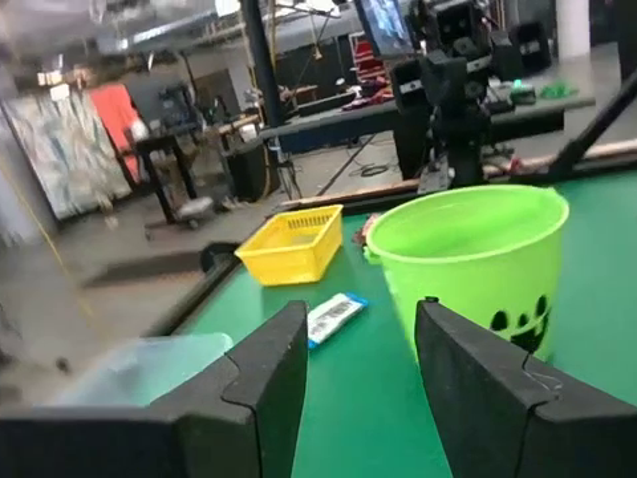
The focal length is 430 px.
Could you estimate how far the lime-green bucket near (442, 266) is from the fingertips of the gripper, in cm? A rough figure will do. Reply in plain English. The lime-green bucket near (442, 266) sits 17 cm from the gripper's fingertips.
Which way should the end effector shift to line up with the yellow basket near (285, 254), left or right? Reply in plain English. Relative to the end effector, the yellow basket near (285, 254) falls on the left.
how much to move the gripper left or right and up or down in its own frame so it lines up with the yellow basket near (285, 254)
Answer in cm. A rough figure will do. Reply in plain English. The alignment correction needed for the yellow basket near (285, 254) in the tool frame is 6 cm to the left and 14 cm down.
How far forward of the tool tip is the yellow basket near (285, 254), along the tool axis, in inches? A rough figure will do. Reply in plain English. Ignoring sideways offset, the yellow basket near (285, 254) is ahead of the fingertips along the tool axis by 16 in.
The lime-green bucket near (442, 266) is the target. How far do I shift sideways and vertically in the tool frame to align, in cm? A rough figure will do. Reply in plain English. In the end effector's frame, pointing the fingers straight at the lime-green bucket near (442, 266) calls for a shift of 6 cm to the right and 5 cm down.
